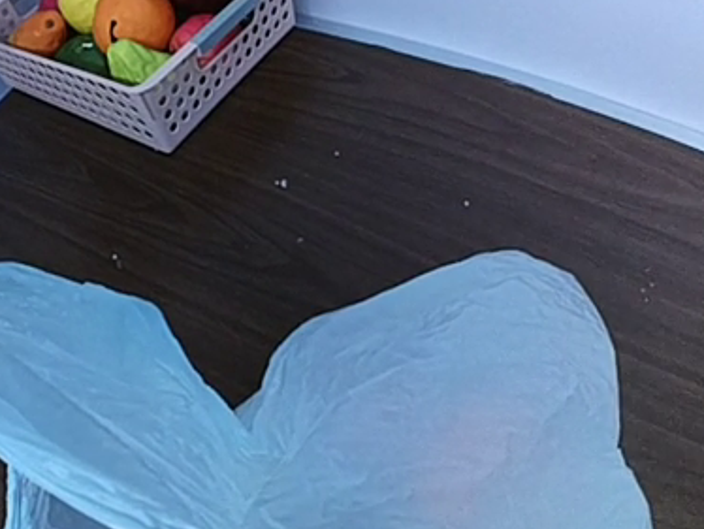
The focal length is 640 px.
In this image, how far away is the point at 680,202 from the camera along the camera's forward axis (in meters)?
0.435

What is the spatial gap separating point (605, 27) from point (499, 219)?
18.2 cm

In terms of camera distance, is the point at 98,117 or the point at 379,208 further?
the point at 98,117

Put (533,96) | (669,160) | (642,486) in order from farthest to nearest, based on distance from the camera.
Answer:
(533,96) > (669,160) > (642,486)

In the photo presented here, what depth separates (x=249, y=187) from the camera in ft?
1.590

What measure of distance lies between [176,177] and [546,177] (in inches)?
11.44

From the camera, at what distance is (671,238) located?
42.0 centimetres

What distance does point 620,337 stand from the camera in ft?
1.265

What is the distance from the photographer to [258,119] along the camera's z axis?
0.525m

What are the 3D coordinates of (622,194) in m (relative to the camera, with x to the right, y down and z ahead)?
(0.201, -0.050, 0.444)

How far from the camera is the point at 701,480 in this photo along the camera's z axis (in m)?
0.329

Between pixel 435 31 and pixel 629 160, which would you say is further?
pixel 435 31

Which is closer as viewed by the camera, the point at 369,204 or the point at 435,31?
the point at 369,204

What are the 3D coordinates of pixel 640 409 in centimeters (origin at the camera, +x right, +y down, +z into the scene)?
(17.7, 8.9, 35.8)

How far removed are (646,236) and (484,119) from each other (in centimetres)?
16.0

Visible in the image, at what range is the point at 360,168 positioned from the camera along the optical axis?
48.3cm

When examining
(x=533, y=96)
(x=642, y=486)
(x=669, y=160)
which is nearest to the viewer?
(x=642, y=486)

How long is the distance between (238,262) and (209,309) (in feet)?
0.135

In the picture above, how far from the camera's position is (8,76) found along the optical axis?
0.578 m

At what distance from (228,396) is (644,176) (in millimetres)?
341

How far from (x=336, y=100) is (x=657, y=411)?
0.349 m

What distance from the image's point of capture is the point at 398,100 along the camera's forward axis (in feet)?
1.700

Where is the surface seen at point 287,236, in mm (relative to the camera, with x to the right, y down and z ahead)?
(-46, -20, 456)
